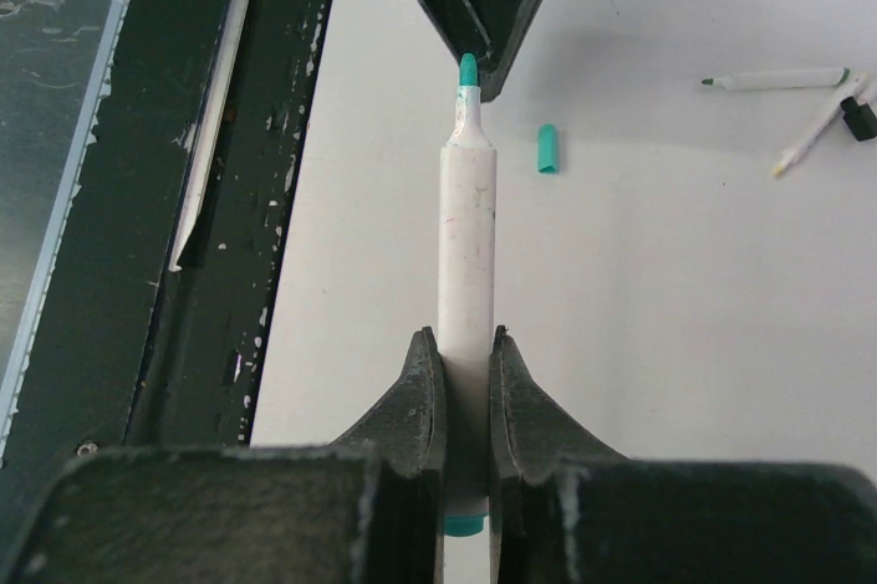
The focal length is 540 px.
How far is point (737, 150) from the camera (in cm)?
36.7
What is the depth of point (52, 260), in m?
0.298
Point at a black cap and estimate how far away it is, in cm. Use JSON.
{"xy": [861, 119], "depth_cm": 37.0}
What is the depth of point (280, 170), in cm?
32.6
